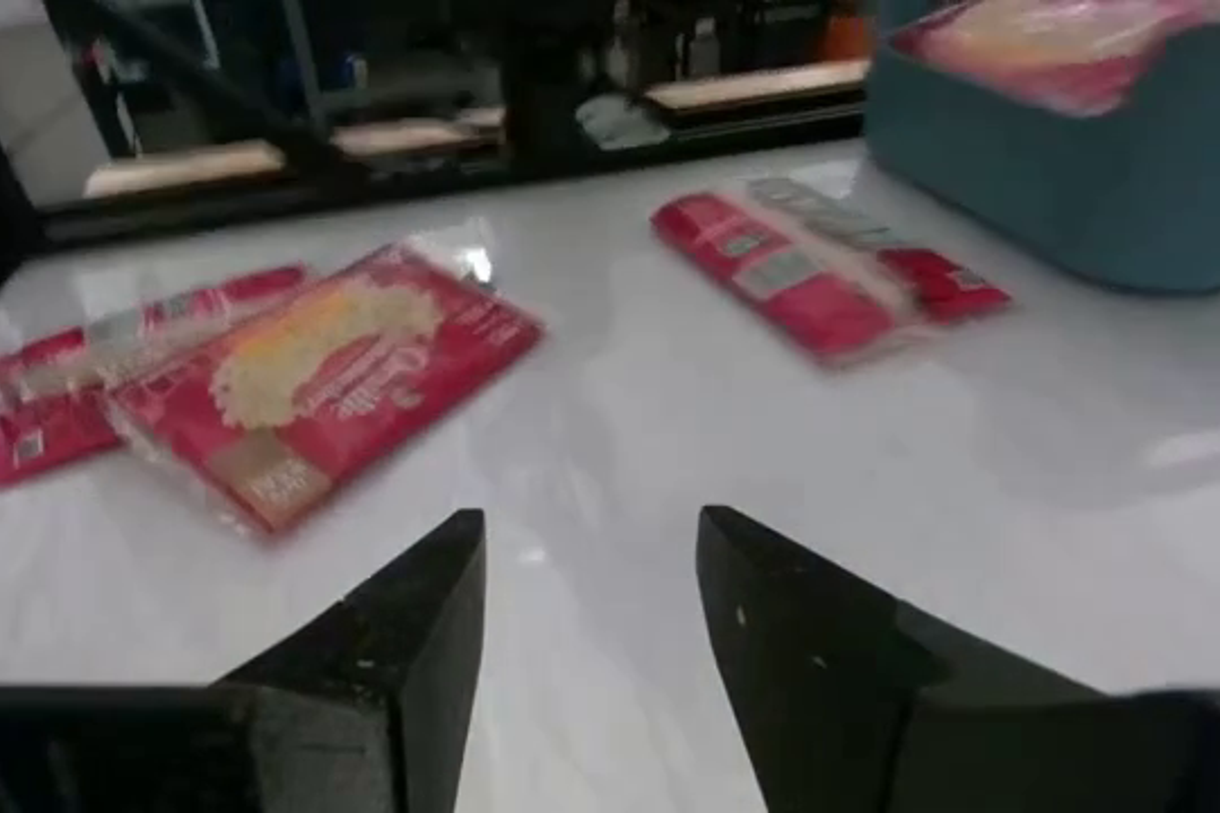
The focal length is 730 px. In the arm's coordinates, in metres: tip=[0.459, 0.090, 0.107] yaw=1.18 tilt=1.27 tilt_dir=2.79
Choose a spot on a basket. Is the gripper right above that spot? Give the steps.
Basket: at (1058, 168)
Spot straight below the gripper: below the image
Error right in the image ≈ 0.230 m
Error up in the image ≈ 0.257 m
Image right, in the arm's axes = (cos(yaw), sin(yaw)) = (cos(1.18), sin(1.18)) = (0.381, 0.925)
Image up, in the arm's axes = (-sin(yaw), cos(yaw)) = (-0.925, 0.381)
Move = error right · image right + error up · image up = 0.230 · (0.381, 0.925) + 0.257 · (-0.925, 0.381) = (-0.150, 0.311) m
Goal = tip + move = (0.459, 0.090) + (-0.150, 0.311) = (0.309, 0.401) m
Length of the move = √((-0.150)² + 0.311²) = 0.345 m
Lined up (within 0.02 m)? 0.345 ≥ 0.02, so no
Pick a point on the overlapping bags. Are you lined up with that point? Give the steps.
Overlapping bags: at (324, 371)
Spot straight below the gripper: below the image
Error right in the image ≈ -0.105 m
Error up in the image ≈ 0.181 m
Image right, in the arm's axes = (cos(yaw), sin(yaw)) = (cos(1.18), sin(1.18)) = (0.381, 0.925)
Image up, in the arm's axes = (-sin(yaw), cos(yaw)) = (-0.925, 0.381)
Move = error right · image right + error up · image up = -0.105 · (0.381, 0.925) + 0.181 · (-0.925, 0.381) = (-0.207, -0.028) m
Goal = tip + move = (0.459, 0.090) + (-0.207, -0.028) = (0.252, 0.062) m
Length of the move = √((-0.207)² + (-0.028)²) = 0.209 m
Lined up (within 0.02 m)? 0.209 ≥ 0.02, so no
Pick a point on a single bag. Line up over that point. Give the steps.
Single bag: at (821, 267)
Spot straight below the gripper: below the image
Error right in the image ≈ 0.123 m
Error up in the image ≈ 0.244 m
Image right, in the arm's axes = (cos(yaw), sin(yaw)) = (cos(1.18), sin(1.18)) = (0.381, 0.925)
Image up, in the arm's axes = (-sin(yaw), cos(yaw)) = (-0.925, 0.381)
Move = error right · image right + error up · image up = 0.123 · (0.381, 0.925) + 0.244 · (-0.925, 0.381) = (-0.179, 0.207) m
Goal = tip + move = (0.459, 0.090) + (-0.179, 0.207) = (0.280, 0.297) m
Length of the move = √((-0.179)² + 0.207²) = 0.274 m
Lined up before moving (within 0.02 m)? 0.274 ≥ 0.02, so no
